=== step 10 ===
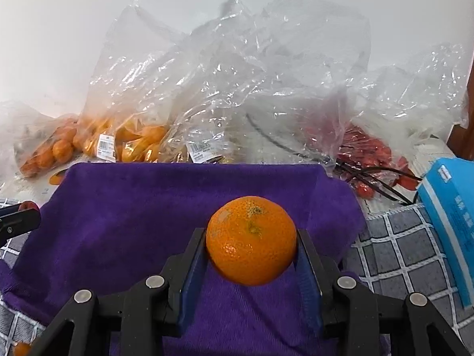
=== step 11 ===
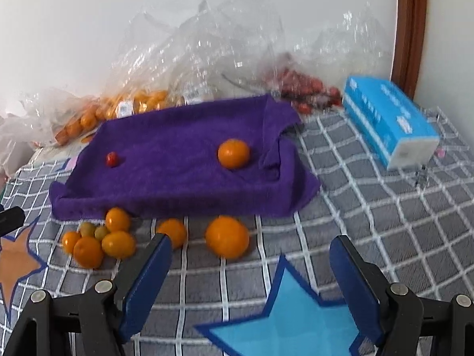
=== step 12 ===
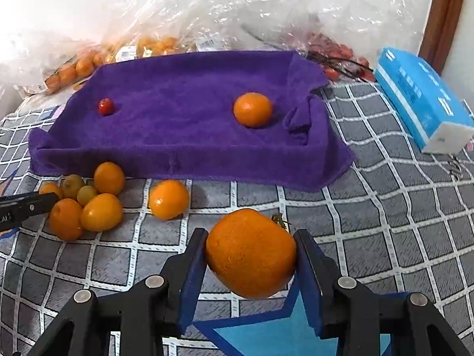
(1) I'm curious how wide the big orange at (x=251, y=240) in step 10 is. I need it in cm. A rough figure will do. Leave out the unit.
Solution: 4
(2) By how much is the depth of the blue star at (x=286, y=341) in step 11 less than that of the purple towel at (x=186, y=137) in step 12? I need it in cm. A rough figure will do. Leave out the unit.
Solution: 9
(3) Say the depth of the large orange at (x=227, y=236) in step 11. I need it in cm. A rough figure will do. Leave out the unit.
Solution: 22
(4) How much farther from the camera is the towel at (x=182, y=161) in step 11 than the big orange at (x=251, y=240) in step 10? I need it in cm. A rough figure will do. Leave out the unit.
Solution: 26
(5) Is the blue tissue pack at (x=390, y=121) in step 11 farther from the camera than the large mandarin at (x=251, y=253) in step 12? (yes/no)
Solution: yes
